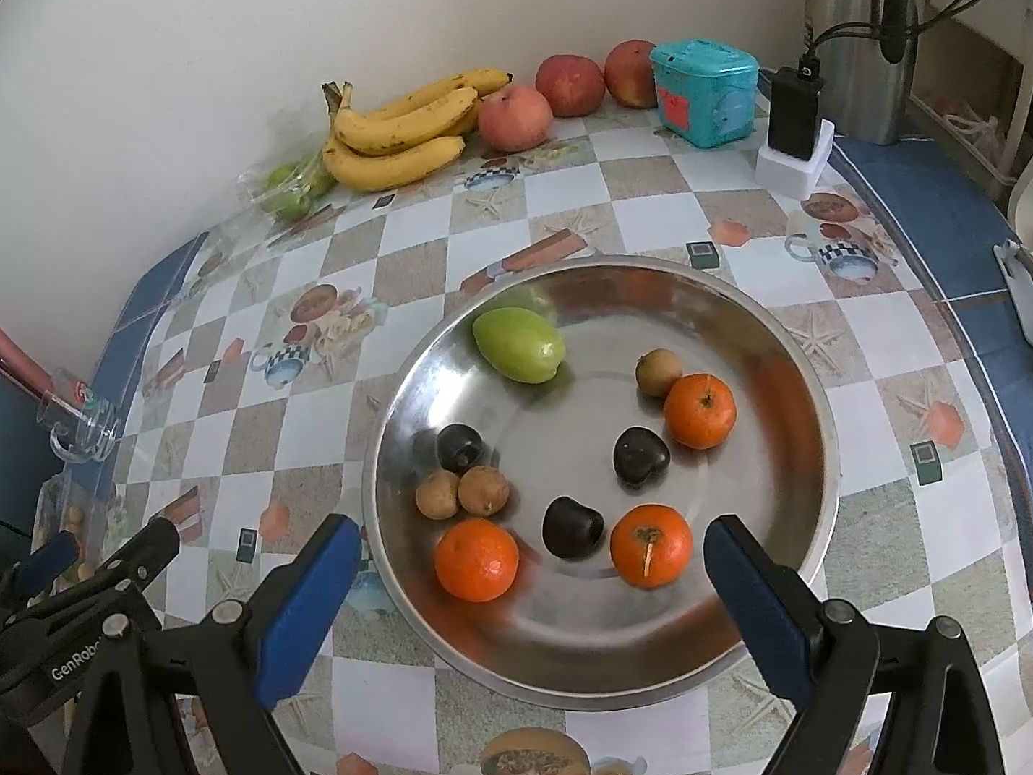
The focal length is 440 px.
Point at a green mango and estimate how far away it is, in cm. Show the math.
Pixel: (517, 341)
Edges: (487, 311), (553, 377)
Apparent size = sqrt((553 - 487)^2 + (377 - 311)^2) = 93 px
True size: about 5.3 cm
Depth = focal length * true size / apparent size = 440 * 5.3 / 93 = 25.1 cm
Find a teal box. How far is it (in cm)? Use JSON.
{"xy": [705, 80], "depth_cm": 27.1}
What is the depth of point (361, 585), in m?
0.225
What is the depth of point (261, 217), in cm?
50.0
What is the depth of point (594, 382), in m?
0.252
